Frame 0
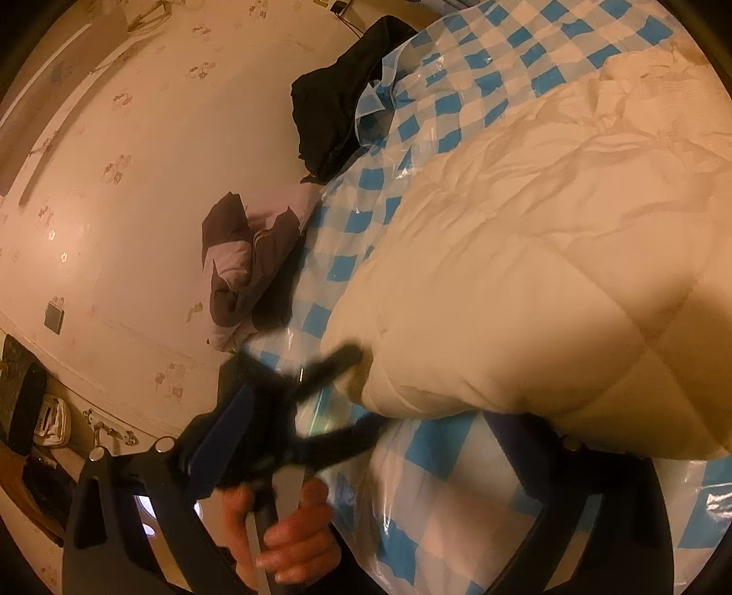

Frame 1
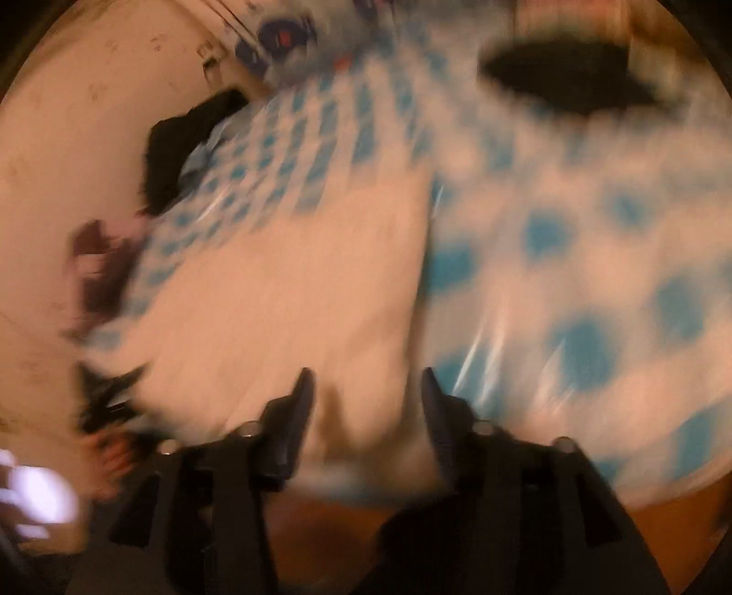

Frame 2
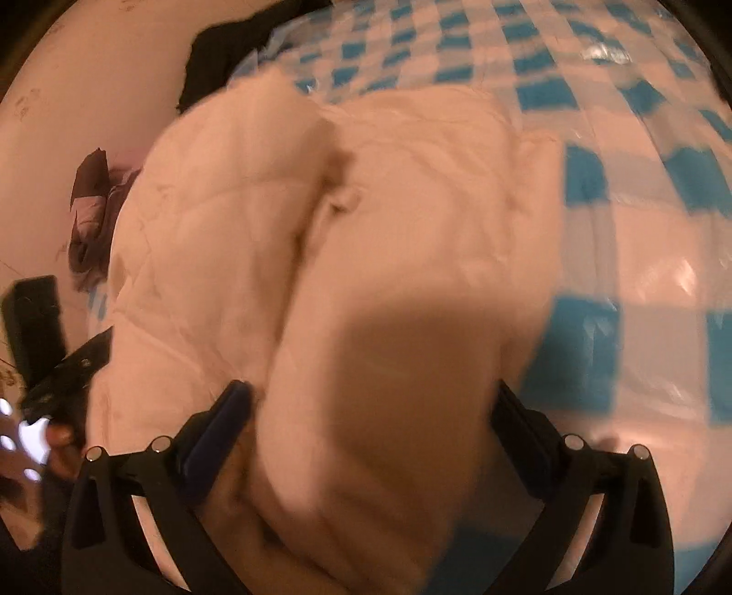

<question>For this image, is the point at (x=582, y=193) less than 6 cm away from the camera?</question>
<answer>No.</answer>
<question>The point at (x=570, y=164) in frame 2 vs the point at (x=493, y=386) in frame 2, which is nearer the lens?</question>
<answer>The point at (x=493, y=386) in frame 2.</answer>
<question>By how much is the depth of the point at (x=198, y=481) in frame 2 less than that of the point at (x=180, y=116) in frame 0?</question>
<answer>61.4 cm.</answer>
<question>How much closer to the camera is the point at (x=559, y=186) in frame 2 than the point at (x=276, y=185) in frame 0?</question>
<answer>69.6 cm.</answer>
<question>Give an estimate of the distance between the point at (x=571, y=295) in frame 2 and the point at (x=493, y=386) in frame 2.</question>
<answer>Roughly 5.6 cm.</answer>
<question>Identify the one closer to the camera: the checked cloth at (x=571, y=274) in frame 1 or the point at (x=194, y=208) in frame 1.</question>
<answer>The checked cloth at (x=571, y=274) in frame 1.</answer>
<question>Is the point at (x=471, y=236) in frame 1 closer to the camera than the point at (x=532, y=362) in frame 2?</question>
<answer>No.</answer>
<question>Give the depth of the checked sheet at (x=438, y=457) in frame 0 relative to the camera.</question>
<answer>Roughly 20.8 cm.</answer>
